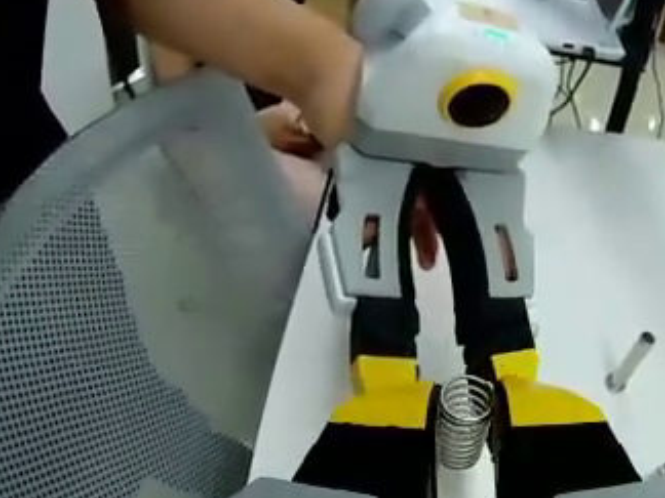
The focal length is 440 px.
the surface at (637, 218) camera distance - 38.2 centimeters
distance from camera to the surface at (177, 378) - 25.0 centimeters
excess range of the surface at (577, 191) relative to the surface at (565, 289) - 10.3 centimeters
depth reading for the surface at (631, 388) - 24.5 centimeters
camera-nearest of the surface at (370, 136) and the surface at (313, 21) - the surface at (370, 136)
distance between the surface at (637, 218) and the surface at (577, 191) - 7.6 centimeters
